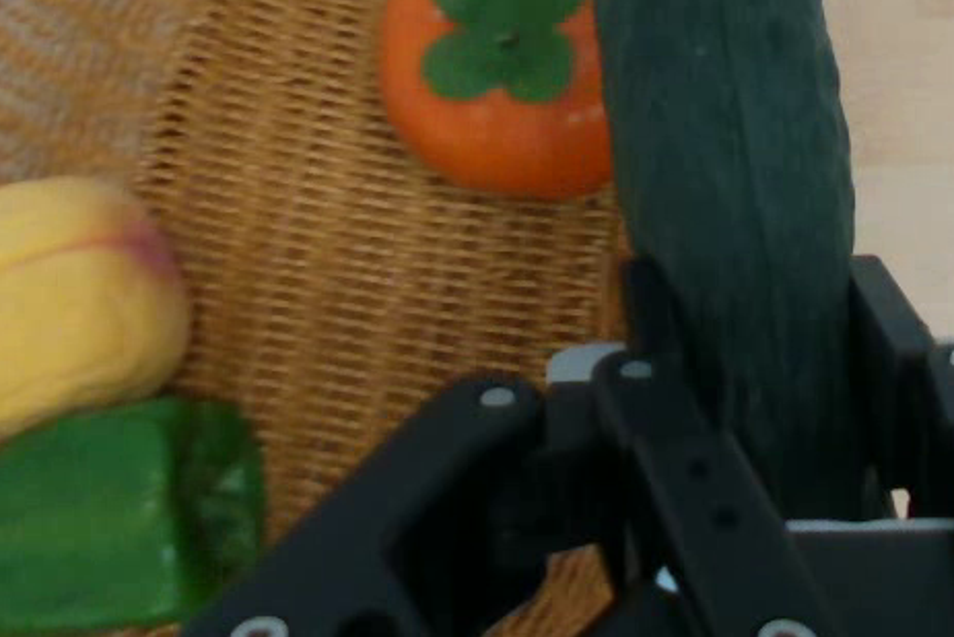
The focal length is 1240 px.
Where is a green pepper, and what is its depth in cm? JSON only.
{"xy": [87, 520], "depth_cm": 33.8}
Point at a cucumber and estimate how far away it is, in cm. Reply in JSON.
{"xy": [718, 108], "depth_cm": 17.8}
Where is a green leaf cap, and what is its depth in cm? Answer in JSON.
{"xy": [499, 64], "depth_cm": 34.5}
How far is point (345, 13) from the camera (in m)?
0.44
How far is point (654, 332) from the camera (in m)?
0.16
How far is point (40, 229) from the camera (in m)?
0.36
